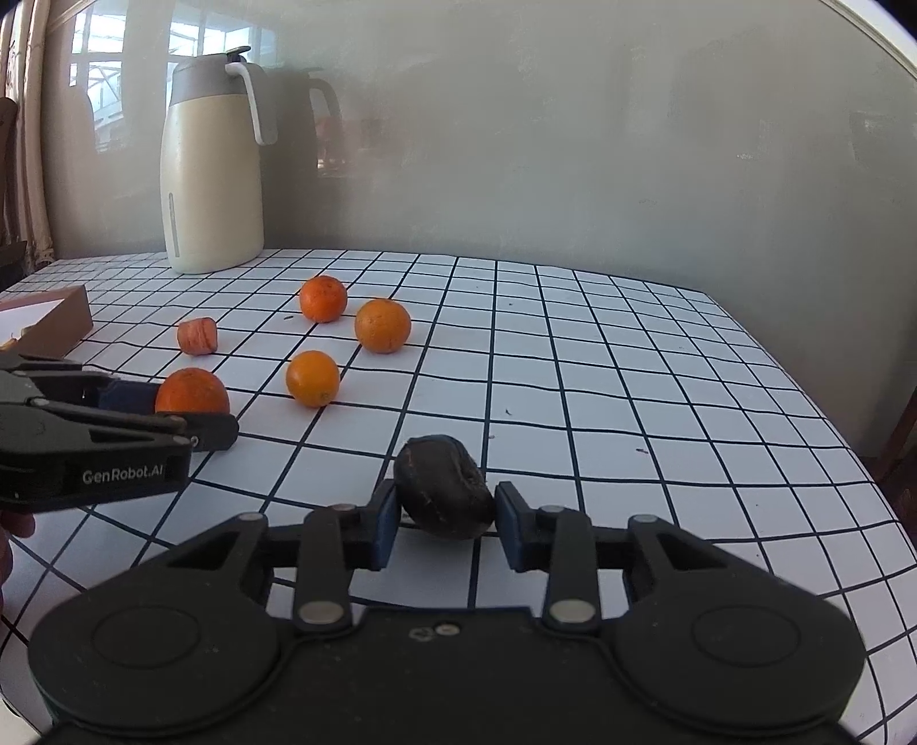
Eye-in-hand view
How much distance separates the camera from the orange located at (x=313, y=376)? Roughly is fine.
231 millimeters
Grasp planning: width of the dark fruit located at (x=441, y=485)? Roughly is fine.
27 millimeters
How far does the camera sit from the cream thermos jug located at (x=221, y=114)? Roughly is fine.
362 millimeters
